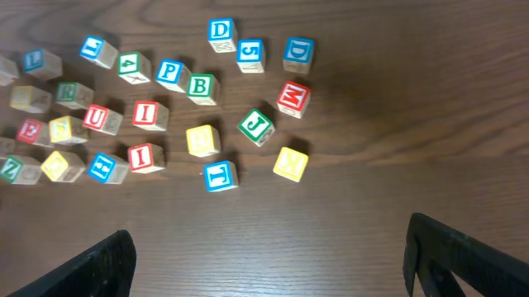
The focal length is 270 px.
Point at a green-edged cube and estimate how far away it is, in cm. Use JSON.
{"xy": [204, 86], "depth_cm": 32.4}
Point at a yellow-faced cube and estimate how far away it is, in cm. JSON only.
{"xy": [202, 135], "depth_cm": 31.5}
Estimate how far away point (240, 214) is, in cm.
32.1
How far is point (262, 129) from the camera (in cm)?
30.3
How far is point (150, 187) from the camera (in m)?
0.346
